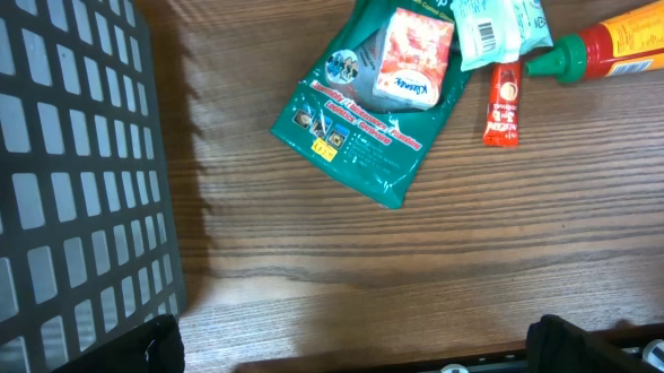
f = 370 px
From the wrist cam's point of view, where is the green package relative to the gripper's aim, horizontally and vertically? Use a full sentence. You point straight at the green package after moving 5 mm right and 1 mm up.
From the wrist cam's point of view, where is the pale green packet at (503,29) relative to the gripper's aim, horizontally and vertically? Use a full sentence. You point straight at the pale green packet at (503,29) after moving 122 mm right and 69 mm up.
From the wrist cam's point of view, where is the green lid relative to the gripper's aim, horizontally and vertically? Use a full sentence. You point straight at the green lid after moving 179 mm right and 44 mm up.
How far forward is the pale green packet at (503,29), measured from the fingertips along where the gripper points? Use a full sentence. To be level with the pale green packet at (503,29), the gripper must still advance 275 mm.
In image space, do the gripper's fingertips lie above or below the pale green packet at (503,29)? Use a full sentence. The gripper's fingertips appear below the pale green packet at (503,29) in the image.
